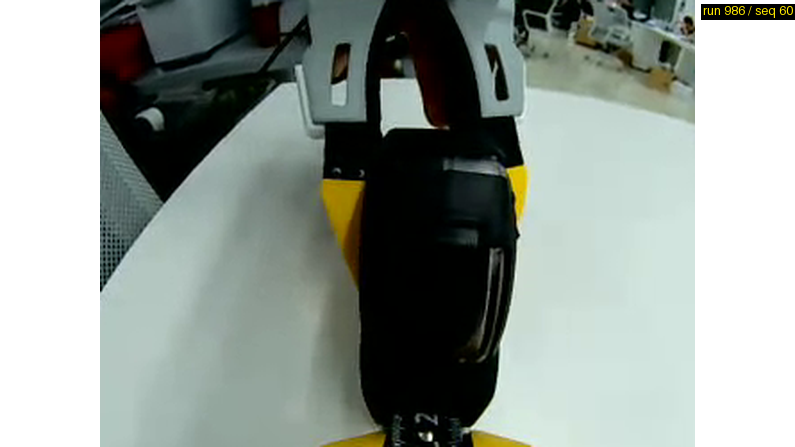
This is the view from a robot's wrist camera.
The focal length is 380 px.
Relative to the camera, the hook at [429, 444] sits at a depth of 10.9 centimeters.
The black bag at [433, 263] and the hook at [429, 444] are 6.3 centimeters apart.
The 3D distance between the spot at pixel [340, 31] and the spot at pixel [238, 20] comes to 133.0 centimeters.
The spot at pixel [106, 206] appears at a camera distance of 22.5 centimeters.
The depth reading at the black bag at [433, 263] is 9.6 centimeters.
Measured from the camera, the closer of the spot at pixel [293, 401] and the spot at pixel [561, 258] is the spot at pixel [293, 401].
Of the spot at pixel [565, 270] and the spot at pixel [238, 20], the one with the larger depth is the spot at pixel [238, 20].
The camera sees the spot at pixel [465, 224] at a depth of 9.3 centimeters.
